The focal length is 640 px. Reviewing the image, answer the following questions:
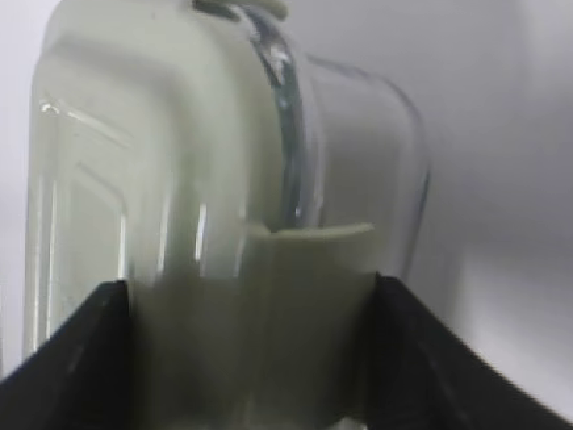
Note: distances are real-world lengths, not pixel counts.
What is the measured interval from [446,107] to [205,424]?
9.1 cm

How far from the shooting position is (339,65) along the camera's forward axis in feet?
0.559

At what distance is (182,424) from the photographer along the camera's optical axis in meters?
0.107

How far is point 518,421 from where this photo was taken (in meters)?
0.077

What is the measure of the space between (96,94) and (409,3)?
0.263 feet

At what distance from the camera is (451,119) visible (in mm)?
152

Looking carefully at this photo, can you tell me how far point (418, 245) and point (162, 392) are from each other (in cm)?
8.0

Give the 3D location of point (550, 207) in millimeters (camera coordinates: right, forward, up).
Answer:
(54, 137, 2)

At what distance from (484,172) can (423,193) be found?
0.017 meters

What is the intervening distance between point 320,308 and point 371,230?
1.5 cm

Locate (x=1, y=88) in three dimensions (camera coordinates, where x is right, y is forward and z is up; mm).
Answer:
(-171, 379, 76)

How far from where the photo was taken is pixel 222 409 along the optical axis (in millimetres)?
102

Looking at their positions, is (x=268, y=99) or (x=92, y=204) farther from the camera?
(x=92, y=204)

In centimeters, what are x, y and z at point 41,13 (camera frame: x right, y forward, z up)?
(-12.6, 32.4, 10.4)

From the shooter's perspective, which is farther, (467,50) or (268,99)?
(467,50)

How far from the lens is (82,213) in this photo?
0.136m

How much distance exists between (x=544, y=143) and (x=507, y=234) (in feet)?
0.070

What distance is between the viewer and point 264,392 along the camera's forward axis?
0.102m

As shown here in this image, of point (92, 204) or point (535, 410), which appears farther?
point (92, 204)

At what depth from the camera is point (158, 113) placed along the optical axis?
0.104 meters

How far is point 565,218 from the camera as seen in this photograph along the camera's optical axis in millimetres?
135
